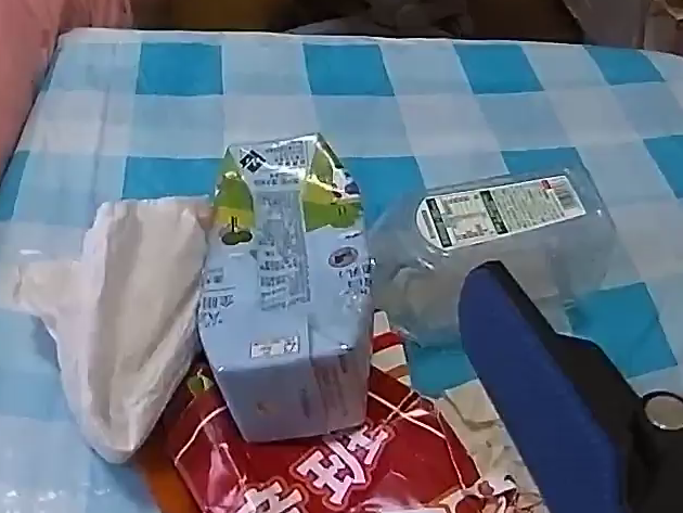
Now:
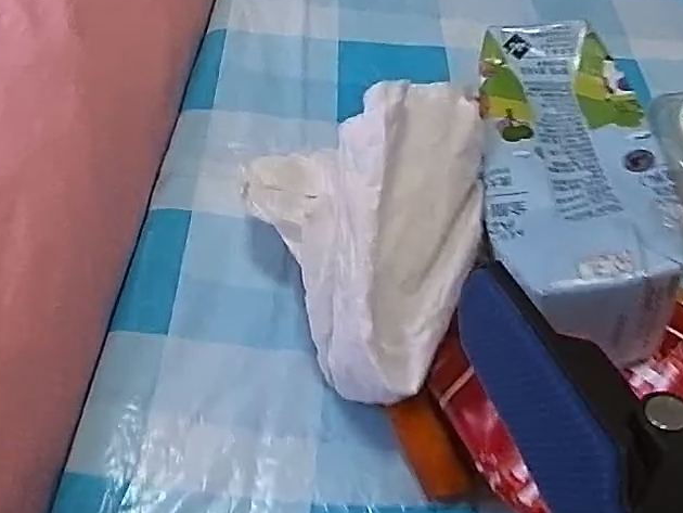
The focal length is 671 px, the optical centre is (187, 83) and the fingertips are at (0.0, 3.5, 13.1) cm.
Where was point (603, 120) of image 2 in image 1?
[321, 223]
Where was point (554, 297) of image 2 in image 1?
[230, 375]
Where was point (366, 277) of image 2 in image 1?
[87, 358]
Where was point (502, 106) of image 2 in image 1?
[228, 215]
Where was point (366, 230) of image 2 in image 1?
[88, 322]
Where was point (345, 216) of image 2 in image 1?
[80, 310]
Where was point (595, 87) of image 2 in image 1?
[323, 193]
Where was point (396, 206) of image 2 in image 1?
[124, 302]
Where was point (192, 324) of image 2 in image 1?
out of view
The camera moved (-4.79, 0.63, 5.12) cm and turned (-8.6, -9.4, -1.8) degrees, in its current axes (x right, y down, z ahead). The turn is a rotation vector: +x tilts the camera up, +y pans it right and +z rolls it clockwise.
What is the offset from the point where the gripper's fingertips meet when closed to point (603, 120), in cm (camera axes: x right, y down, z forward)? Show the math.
Match in image 1: (321, 223)
Lens distortion: too large to triangulate
Estimated depth ≈ 19.2 cm
Right of the camera ≈ 13.9 cm
Down from the camera ≈ 1.3 cm
From the fingertips = (right, down, depth) - fingertips = (13.9, 1.3, 19.2) - (0.0, 3.5, 13.1) = (13.9, -2.2, 6.1) cm
Between the fingers? no
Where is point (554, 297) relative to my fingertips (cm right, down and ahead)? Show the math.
Match in image 1: (230, 375)
Lens distortion: too large to triangulate
Estimated depth ≈ 14.0 cm
Right of the camera ≈ 9.0 cm
Down from the camera ≈ 5.2 cm
From the fingertips = (right, down, depth) - fingertips = (9.0, 5.2, 14.0) - (0.0, 3.5, 13.1) = (9.0, 1.7, 0.9) cm
Between the fingers? no
